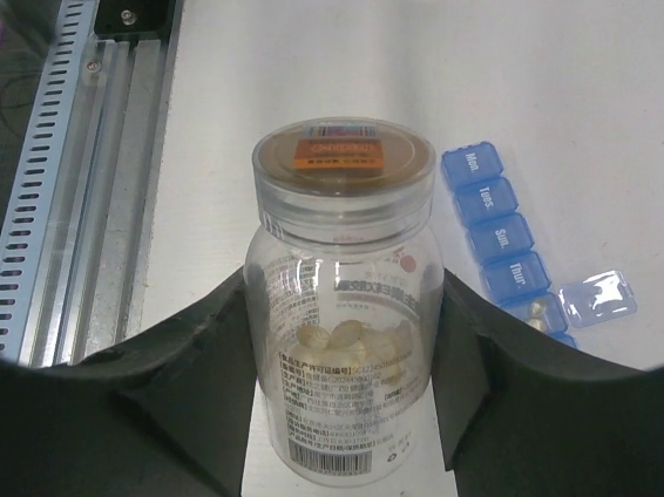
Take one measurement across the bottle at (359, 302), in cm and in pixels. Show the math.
Actual size: about 4.8 cm
Endpoints: (246, 302), (440, 302)
Apparent size = 440 - 246 = 194 px
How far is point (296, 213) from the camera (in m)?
0.09
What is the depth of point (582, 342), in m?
0.30
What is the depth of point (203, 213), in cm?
35.2
